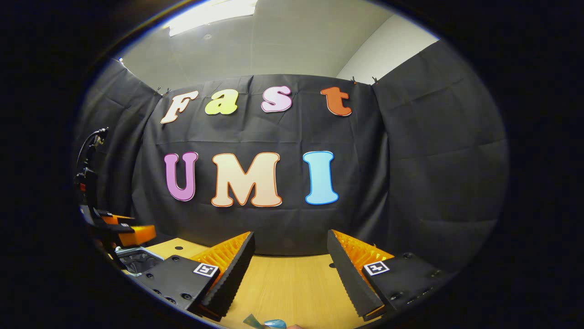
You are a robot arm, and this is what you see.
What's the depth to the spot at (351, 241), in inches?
Around 5 inches.

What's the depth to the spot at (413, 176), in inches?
Around 26 inches.

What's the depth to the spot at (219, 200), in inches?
Around 27 inches.

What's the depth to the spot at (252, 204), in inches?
Around 28 inches.

